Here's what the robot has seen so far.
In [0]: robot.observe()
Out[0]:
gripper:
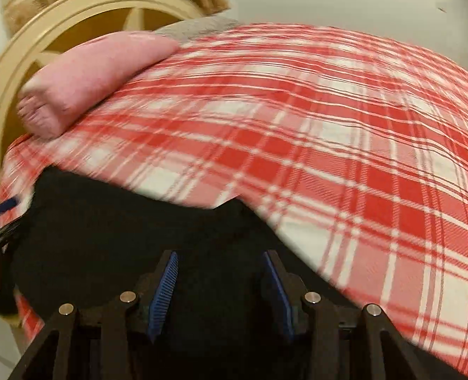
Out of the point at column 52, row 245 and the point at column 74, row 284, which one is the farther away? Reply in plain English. The point at column 52, row 245, it's more distant.
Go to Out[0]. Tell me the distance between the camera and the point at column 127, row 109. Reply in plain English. Roughly 42 cm.
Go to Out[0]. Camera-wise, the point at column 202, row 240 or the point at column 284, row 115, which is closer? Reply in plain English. The point at column 202, row 240 sits closer.
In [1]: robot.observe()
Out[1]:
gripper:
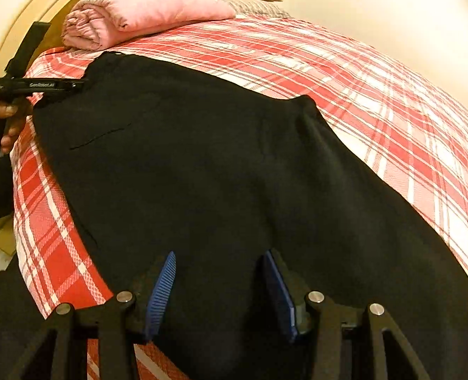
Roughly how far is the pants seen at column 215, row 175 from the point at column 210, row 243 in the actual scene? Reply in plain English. I'd say 5 cm.
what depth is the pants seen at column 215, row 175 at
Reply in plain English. 14 cm.
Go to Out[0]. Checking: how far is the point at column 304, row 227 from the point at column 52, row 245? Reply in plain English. About 26 cm apart.
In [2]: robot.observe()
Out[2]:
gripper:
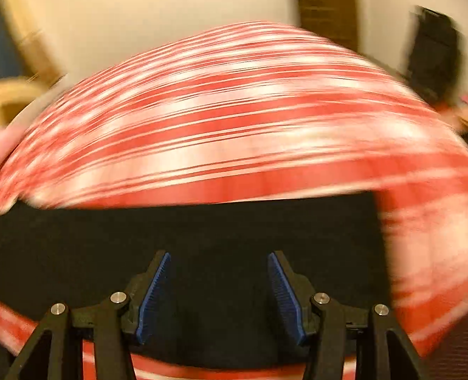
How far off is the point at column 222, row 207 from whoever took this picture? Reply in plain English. 21 cm from the camera.
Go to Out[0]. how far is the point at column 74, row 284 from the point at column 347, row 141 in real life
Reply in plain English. Estimated: 33 cm.
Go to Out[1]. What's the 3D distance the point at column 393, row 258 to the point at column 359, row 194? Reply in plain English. It comes to 5 cm.
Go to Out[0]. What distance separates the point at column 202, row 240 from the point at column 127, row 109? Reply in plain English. Roughly 40 cm in a straight line.
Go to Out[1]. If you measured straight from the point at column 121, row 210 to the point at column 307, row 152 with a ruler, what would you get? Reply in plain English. Around 14 cm, point to point.
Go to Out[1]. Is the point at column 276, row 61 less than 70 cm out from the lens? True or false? true
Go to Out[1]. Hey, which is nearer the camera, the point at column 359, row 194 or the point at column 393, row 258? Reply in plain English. the point at column 393, row 258
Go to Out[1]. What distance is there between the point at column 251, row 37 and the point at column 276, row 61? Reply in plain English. The distance is about 22 cm.
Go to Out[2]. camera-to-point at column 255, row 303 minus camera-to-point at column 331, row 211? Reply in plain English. Something like -4 cm.
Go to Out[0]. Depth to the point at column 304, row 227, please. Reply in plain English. The point at column 304, row 227 sits about 18 cm away.
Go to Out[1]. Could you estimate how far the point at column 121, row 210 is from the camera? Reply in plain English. Approximately 13 cm.
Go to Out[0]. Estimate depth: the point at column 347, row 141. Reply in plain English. It's roughly 24 cm from the lens.
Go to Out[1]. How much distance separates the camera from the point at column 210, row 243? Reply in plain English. About 12 cm.
